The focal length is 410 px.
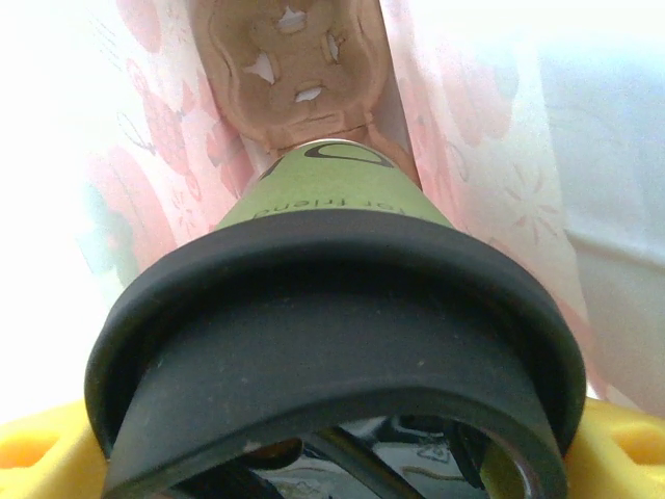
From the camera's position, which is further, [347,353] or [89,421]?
[89,421]

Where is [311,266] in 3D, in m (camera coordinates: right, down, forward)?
(-0.003, 0.002, 0.061)

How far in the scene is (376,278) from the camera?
0.200ft

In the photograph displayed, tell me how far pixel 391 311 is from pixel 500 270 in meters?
0.02

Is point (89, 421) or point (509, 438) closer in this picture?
point (509, 438)

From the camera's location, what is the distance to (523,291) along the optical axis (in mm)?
60

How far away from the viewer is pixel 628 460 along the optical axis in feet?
0.23

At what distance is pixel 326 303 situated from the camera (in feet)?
0.19

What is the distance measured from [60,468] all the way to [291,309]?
0.05 meters

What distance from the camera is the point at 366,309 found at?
0.06m

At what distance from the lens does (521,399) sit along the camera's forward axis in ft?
0.19

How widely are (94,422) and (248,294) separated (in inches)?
1.68

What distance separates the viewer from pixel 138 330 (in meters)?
0.06

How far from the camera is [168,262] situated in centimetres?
6.2

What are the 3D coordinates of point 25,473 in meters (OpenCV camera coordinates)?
(-0.051, 0.036, 0.067)

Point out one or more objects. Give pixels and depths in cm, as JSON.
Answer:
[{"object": "close lid", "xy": [333, 301], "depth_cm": 5.9}]

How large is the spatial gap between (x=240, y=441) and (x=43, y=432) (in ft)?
0.15
